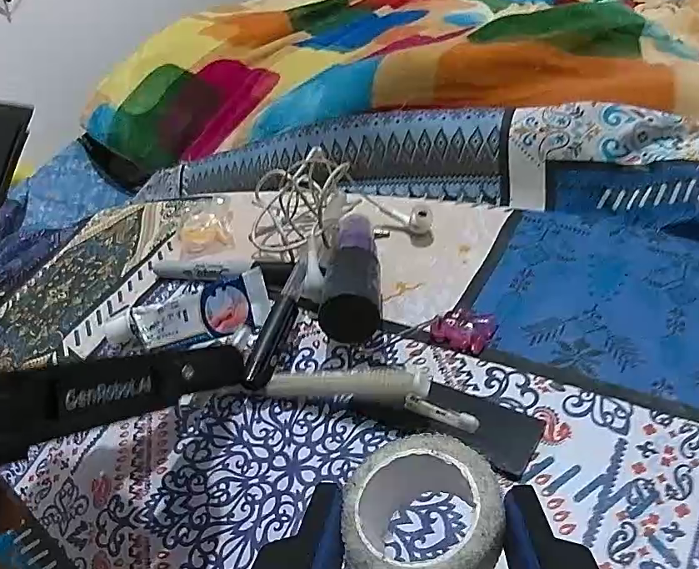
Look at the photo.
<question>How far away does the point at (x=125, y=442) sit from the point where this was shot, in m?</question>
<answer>0.218 meters</answer>
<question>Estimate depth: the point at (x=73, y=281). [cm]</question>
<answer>36.6 centimeters</answer>
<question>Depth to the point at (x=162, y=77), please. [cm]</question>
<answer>62.8 centimeters</answer>
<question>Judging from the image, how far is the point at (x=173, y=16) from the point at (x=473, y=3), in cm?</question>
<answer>119.3 centimeters</answer>
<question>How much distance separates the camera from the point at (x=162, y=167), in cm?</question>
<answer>61.8 centimeters</answer>
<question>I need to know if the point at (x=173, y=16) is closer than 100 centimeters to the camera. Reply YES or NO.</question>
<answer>NO</answer>
